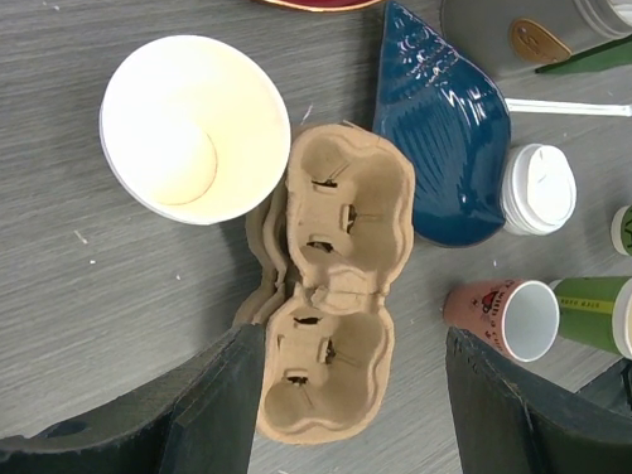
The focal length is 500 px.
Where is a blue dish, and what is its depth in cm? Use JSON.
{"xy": [443, 111], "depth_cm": 43.8}
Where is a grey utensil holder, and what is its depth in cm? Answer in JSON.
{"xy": [516, 19], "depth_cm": 39.1}
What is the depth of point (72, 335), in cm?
32.4
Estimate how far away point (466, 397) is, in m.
0.121
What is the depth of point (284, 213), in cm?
31.1
